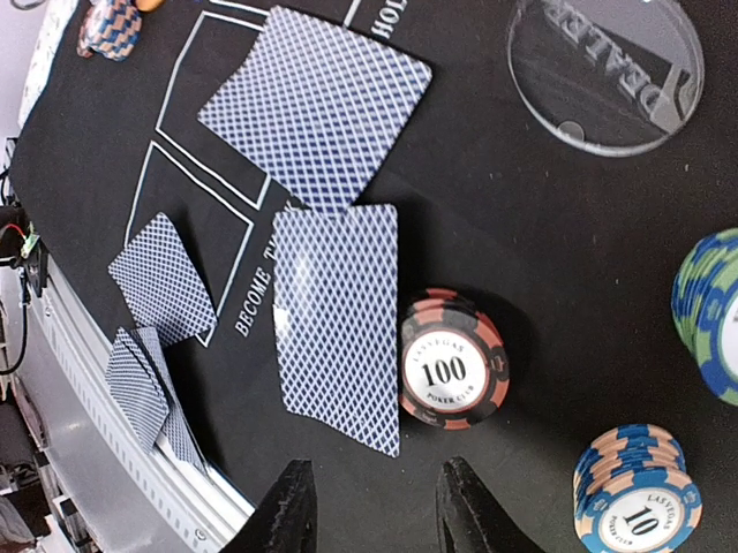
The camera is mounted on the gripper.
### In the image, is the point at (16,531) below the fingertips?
Yes.

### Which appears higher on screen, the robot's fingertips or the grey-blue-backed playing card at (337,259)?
The grey-blue-backed playing card at (337,259).

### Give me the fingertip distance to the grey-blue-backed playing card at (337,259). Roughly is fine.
0.07 meters.

